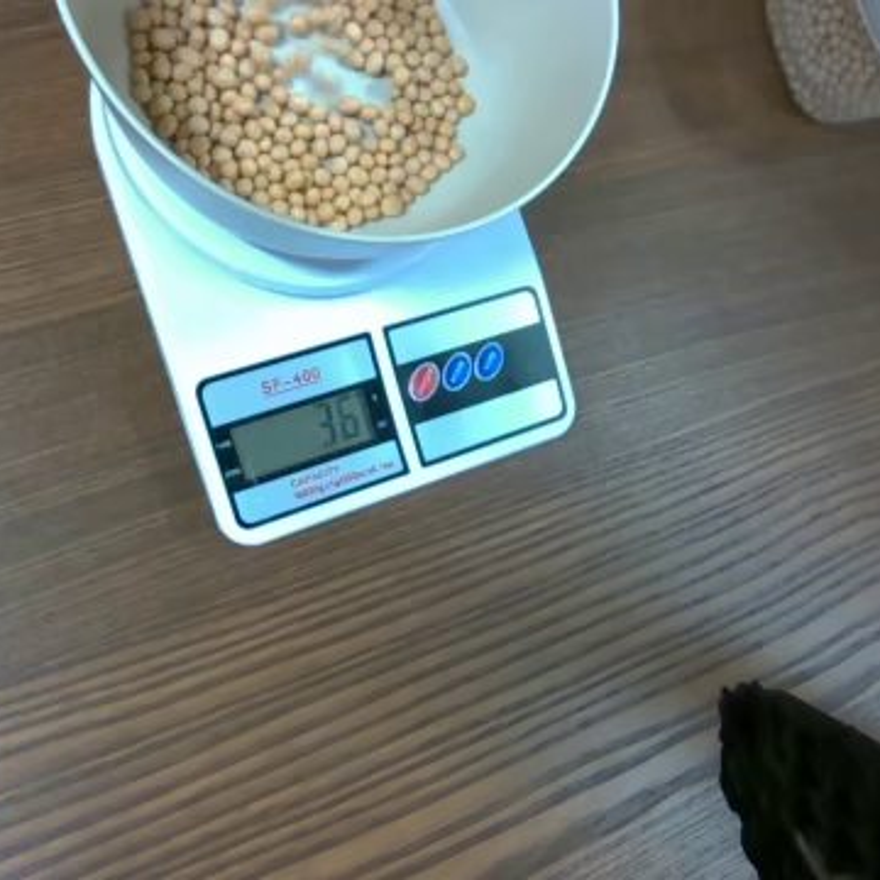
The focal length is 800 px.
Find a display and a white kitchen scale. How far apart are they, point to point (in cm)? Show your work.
Display: pixel (304, 436), depth ≈ 28.9 cm
White kitchen scale: pixel (367, 375), depth ≈ 29.6 cm
Difference in the image plane ≈ 3.2 cm
Depth difference = 29.6 - 28.9 = 0.7 cm
Total distance = sqrt(difference in the image plane^2 + depth difference^2) = sqrt(3.2^2 + 0.7^2) = 3.3 cm
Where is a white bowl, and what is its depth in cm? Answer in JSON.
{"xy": [536, 45], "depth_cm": 27.1}
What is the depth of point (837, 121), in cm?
38.9
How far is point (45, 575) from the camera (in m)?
0.276
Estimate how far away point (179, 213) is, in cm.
26.5
